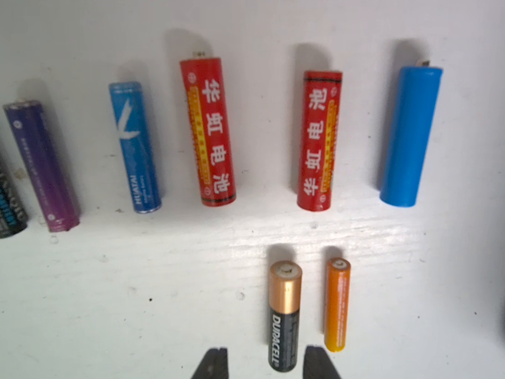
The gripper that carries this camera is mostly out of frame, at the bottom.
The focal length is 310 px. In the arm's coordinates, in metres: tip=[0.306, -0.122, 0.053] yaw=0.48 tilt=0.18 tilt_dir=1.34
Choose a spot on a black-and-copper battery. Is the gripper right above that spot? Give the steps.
Black-and-copper battery: pixel (283, 317)
Going straight down, the gripper lands at: (258, 274)
Gap right in the picture ≈ 0.010 m
Gap up in the picture ≈ -0.012 m
Picture right, in the arm's axes = (cos(yaw), sin(yaw)) = (cos(0.48), sin(0.48)) = (0.887, 0.462)
Picture up, in the arm's axes = (-sin(yaw), cos(yaw)) = (-0.462, 0.887)
Move = gap right × picture right + gap up × picture up = 0.010 × (0.887, 0.462) + (-0.012) × (-0.462, 0.887) = (0.014, -0.006) m
Target = tip + move = (0.306, -0.122) + (0.014, -0.006) = (0.320, -0.128) m
Length of the move = √(0.014² + (-0.006)²) = 0.015 m
Lined up (within 0.02 m)? 0.015 < 0.02, so yes
